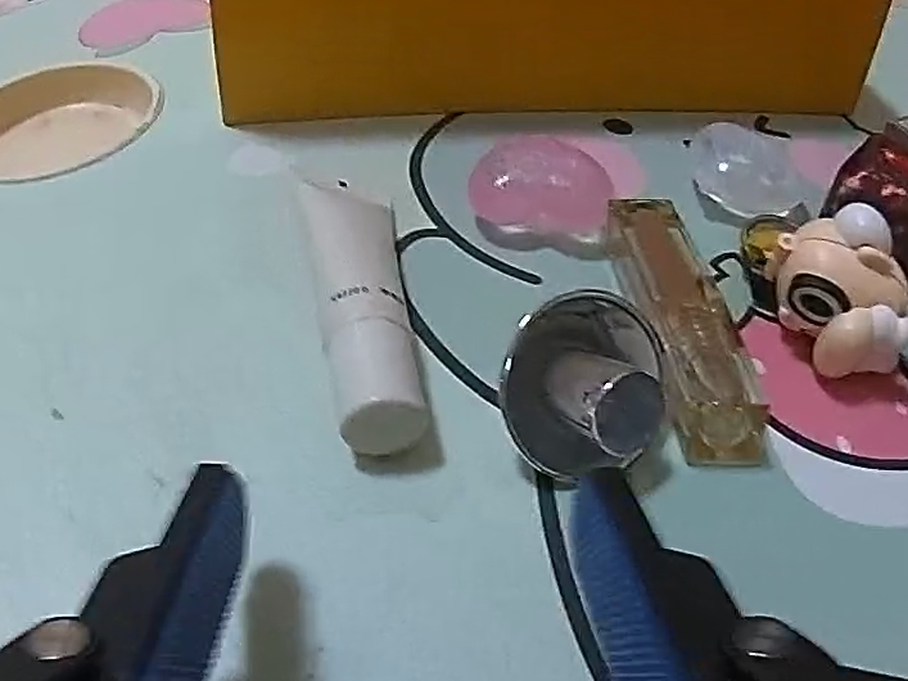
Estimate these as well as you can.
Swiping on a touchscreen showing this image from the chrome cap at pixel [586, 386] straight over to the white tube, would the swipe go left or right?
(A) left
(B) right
A
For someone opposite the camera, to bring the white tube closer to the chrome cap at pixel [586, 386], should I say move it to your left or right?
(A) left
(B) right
A
